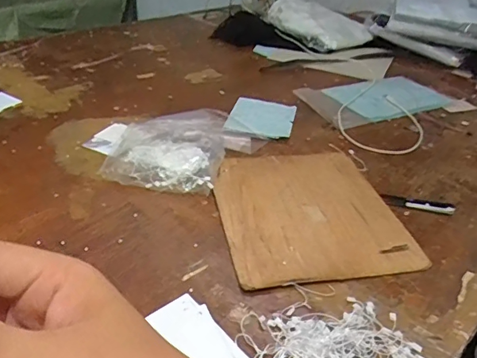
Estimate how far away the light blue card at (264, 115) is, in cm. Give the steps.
Edges: (229, 113), (292, 125)
True span ≈ 12.8 cm
Span in pixels = √((292 - 229)² + (125 - 113)²) = 64 px
Focal length ≈ 450 px
Depth = focal length × true span / span in pixels = 450 × 12.8 / 64 = 90.0 cm
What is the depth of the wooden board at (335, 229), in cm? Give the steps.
Edges: (235, 274), (424, 252)
True span ≈ 28.0 cm
Span in pixels = √((424 - 235)² + (274 - 252)²) = 190 px
Depth = focal length × true span / span in pixels = 450 × 28.0 / 190 = 66.3 cm
